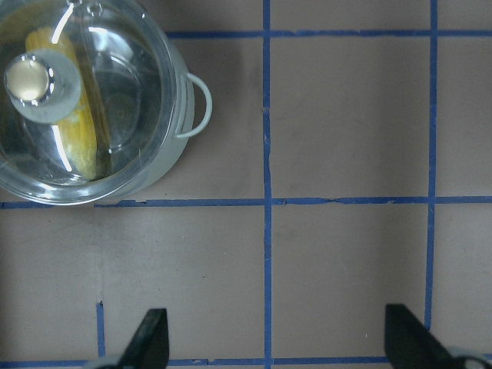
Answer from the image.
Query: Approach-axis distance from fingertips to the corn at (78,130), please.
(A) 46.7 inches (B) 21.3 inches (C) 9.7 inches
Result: (C) 9.7 inches
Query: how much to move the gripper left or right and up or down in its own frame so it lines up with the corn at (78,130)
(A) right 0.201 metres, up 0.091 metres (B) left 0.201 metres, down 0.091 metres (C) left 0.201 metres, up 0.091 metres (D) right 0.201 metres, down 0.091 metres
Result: (C) left 0.201 metres, up 0.091 metres
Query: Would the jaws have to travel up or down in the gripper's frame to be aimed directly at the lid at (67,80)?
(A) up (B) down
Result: (A) up
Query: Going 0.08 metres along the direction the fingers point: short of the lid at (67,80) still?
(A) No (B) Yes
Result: (B) Yes
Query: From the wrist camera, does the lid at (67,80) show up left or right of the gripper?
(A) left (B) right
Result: (A) left
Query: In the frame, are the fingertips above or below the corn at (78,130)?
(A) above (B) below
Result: (B) below
